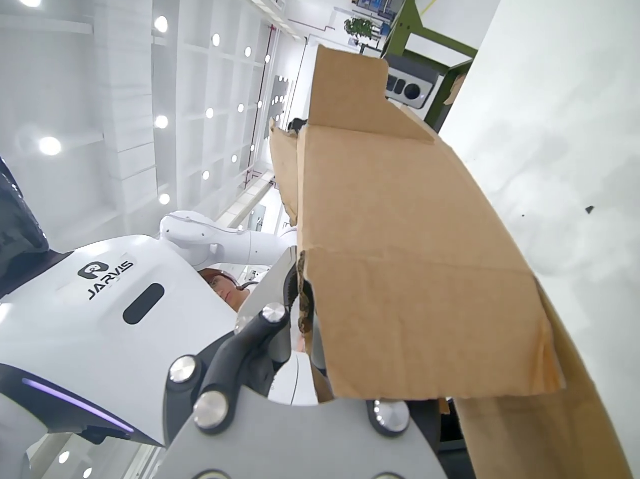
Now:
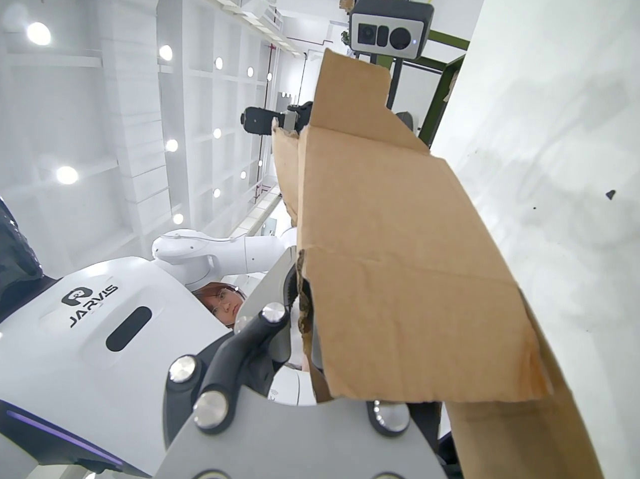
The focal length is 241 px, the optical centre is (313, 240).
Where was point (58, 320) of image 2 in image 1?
[76, 292]
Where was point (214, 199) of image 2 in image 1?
[203, 182]
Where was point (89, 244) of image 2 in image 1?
[70, 219]
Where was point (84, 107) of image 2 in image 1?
[71, 75]
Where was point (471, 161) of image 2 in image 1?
[470, 167]
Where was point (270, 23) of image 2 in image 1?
[271, 3]
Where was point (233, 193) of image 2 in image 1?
[223, 176]
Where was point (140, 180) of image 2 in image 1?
[127, 156]
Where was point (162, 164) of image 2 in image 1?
[150, 140]
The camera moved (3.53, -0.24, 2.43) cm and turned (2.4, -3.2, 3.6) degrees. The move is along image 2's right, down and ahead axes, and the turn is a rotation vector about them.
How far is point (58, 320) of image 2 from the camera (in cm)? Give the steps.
Same point in image 1: (76, 292)
Lens distortion: too large to triangulate
Depth by eye: about 26.3 cm
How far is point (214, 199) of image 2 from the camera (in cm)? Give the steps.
Same point in image 1: (203, 182)
Lens distortion: small
With the camera's turn undone = (203, 182) rotated by (-2.4, 3.2, -3.6) degrees = (217, 200)
Disparity in x = 217 - 214 = 3 px, too small to triangulate
Depth by eye: about 552.5 cm
